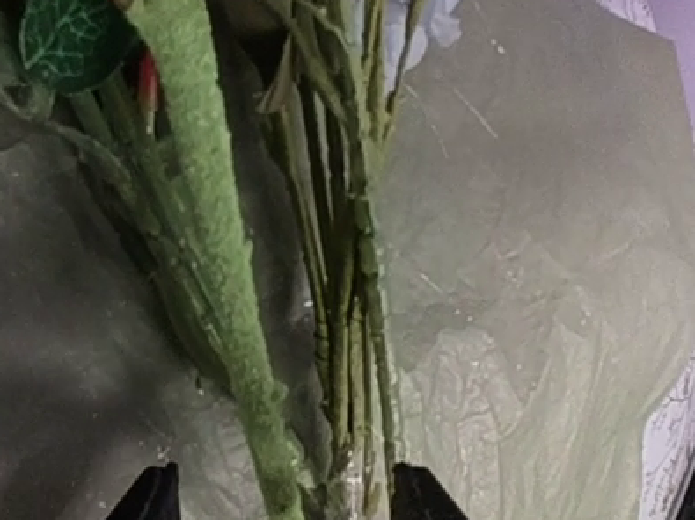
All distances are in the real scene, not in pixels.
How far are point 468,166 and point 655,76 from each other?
0.571ft

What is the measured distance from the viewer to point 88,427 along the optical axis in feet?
0.334

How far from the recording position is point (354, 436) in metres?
0.126

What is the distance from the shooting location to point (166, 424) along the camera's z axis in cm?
11.4

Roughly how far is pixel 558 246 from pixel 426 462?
85 millimetres

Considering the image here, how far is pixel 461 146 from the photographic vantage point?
17.9cm

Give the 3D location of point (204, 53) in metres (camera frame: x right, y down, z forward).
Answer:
(-0.020, -0.029, 0.078)

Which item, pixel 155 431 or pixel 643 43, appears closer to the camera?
pixel 155 431

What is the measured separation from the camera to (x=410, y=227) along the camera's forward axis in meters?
0.165

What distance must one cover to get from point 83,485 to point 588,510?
0.732 feet

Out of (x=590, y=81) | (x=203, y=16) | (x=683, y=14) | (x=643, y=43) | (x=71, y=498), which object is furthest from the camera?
(x=683, y=14)

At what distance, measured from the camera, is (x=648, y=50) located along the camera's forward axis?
11.34 inches

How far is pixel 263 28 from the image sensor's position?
105mm

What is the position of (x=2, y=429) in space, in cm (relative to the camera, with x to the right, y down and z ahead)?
(-5.9, 3.1, 9.0)

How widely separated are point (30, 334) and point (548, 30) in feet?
0.695

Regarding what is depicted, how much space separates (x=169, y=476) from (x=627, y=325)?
19.3 centimetres

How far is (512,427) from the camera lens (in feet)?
0.621

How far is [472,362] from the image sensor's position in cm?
17.5

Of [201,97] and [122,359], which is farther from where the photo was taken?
[122,359]

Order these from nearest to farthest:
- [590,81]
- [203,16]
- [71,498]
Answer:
1. [203,16]
2. [71,498]
3. [590,81]

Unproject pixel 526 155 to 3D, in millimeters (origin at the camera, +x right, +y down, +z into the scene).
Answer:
(61, -34, 195)

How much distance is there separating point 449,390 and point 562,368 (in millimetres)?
55

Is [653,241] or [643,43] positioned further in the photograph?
[643,43]
